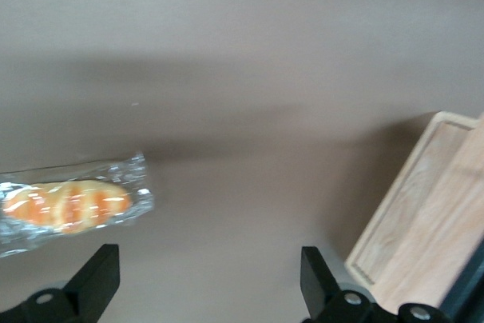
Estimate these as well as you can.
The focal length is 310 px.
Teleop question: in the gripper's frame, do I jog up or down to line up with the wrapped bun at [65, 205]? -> Down
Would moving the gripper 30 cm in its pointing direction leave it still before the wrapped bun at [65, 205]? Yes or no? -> No
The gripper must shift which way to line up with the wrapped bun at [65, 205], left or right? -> left
